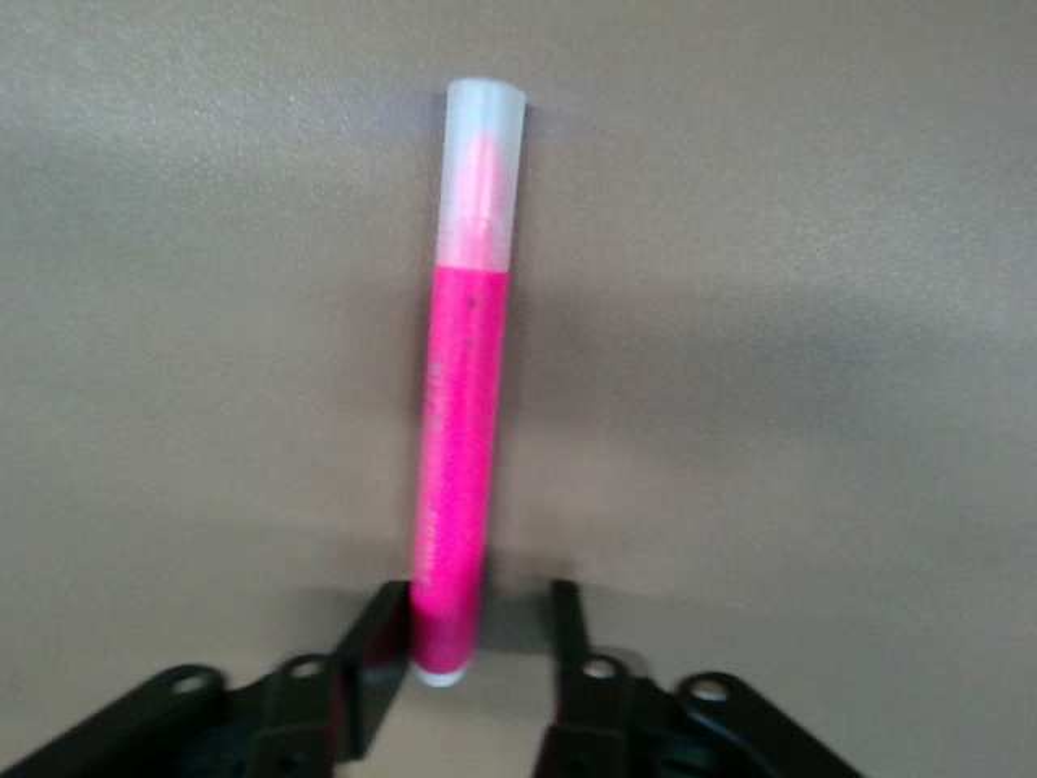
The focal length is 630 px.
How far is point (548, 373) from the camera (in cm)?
13.7
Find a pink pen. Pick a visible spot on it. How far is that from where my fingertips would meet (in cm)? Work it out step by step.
Where the fingertips would meet: at (481, 619), depth ≈ 16.4 cm
Pink pen: at (483, 109), depth ≈ 11.3 cm
Ahead = object depth - fingertip depth = 11.3 - 16.4 = -5.1 cm
Right of the fingertips ≈ 0.4 cm
Down from the fingertips ≈ -11.1 cm
Straight-line distance = √(ahead² + right² + down²) = √((-5.1)² + 0.4² + (-11.1)²) = 12.2 cm
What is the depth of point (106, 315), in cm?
13.3
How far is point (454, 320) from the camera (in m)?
0.121
